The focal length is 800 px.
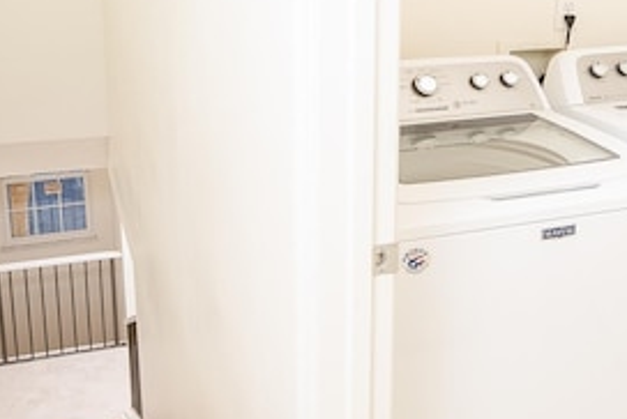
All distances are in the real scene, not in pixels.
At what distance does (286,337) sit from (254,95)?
45 cm

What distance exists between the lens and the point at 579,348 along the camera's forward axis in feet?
5.99

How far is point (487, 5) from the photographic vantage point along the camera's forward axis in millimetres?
2582

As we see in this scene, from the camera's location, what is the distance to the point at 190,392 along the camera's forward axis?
263 centimetres

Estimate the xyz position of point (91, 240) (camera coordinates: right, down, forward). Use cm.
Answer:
(-228, 30, 820)

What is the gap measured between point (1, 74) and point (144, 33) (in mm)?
2072

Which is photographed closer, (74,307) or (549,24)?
(549,24)

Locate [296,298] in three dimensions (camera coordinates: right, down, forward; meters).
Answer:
(-0.03, 0.15, 1.38)

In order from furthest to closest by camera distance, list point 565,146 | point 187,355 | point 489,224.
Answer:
point 187,355, point 565,146, point 489,224

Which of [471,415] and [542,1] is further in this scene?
[542,1]

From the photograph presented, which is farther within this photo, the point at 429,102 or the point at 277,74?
the point at 429,102

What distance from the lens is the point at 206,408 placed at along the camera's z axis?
2.36 metres

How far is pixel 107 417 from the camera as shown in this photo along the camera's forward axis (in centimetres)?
603

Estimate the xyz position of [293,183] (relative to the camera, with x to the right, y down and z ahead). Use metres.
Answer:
(-0.03, -0.05, 1.32)

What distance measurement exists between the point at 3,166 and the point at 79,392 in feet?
7.00

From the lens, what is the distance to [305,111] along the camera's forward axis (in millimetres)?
1228

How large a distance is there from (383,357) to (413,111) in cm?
97

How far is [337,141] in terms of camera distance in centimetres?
124

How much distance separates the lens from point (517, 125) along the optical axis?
2250 mm

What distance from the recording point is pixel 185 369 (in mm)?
2701

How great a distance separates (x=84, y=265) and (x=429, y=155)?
6467mm

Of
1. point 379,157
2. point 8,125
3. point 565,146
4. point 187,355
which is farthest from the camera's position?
point 8,125

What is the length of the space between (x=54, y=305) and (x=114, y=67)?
13.6 feet
